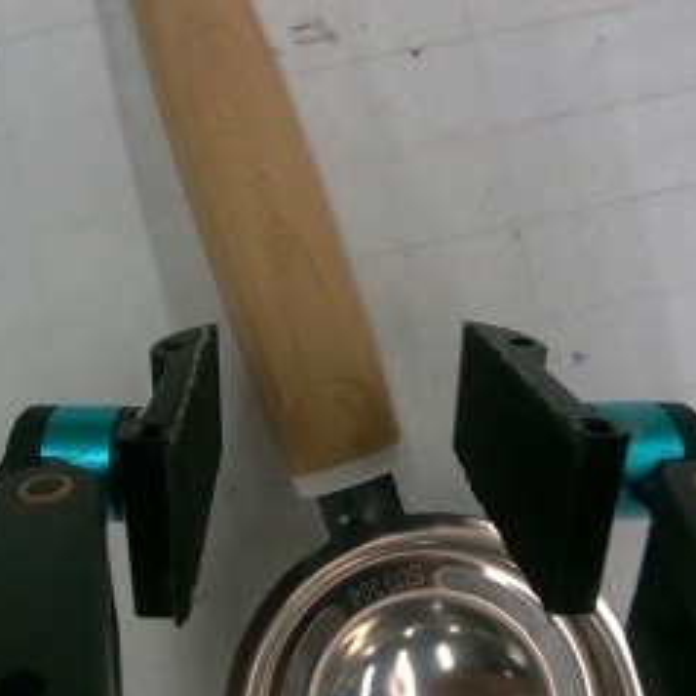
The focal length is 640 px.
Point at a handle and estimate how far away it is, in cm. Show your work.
Position in the image: (270, 220)
Opposite edges: (206, 255), (330, 213)
Size in pixels = sqrt((330 - 206)^2 + (255 - 213)^2) = 131 px
Actual size: about 2.3 cm
Depth = focal length * actual size / size in pixels = 640 * 2.3 / 131 = 11.2 cm
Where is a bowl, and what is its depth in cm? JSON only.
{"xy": [416, 644], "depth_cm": 9.9}
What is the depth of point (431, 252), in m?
0.127
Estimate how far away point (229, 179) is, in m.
0.108
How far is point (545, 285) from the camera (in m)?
0.127
